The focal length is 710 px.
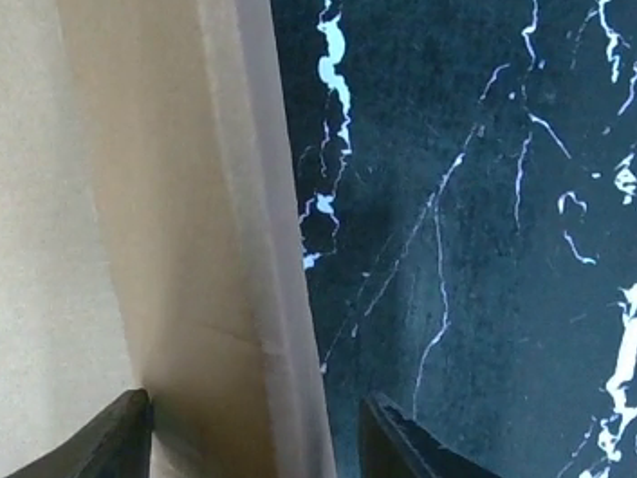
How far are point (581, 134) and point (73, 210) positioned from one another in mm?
147

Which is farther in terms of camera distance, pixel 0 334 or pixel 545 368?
pixel 545 368

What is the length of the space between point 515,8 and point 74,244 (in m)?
0.14

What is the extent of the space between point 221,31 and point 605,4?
14.9 centimetres

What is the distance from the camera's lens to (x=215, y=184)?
10.9 centimetres

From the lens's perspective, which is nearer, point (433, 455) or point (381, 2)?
point (433, 455)

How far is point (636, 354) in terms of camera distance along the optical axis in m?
0.22

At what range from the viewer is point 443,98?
209 millimetres

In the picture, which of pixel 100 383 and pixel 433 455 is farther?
pixel 100 383

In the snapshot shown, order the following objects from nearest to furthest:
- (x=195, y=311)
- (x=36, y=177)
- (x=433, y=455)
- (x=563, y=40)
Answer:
1. (x=433, y=455)
2. (x=195, y=311)
3. (x=36, y=177)
4. (x=563, y=40)

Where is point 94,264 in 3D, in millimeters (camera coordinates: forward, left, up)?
(196, 63, -7)

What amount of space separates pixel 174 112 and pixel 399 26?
0.349ft

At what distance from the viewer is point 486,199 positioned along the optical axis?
21.2 cm

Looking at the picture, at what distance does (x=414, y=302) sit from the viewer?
0.698ft

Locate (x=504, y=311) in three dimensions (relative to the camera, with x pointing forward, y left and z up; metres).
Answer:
(0.216, -0.055, -0.022)

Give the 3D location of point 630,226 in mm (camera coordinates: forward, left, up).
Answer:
(217, -92, 3)

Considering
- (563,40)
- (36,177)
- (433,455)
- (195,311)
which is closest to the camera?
(433,455)

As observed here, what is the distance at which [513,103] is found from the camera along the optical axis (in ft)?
0.69

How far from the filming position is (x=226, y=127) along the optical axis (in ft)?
0.34

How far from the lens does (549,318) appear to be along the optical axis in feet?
0.71

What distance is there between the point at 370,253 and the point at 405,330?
0.084ft

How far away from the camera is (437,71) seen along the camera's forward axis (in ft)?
0.68

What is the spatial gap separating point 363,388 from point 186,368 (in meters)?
0.09
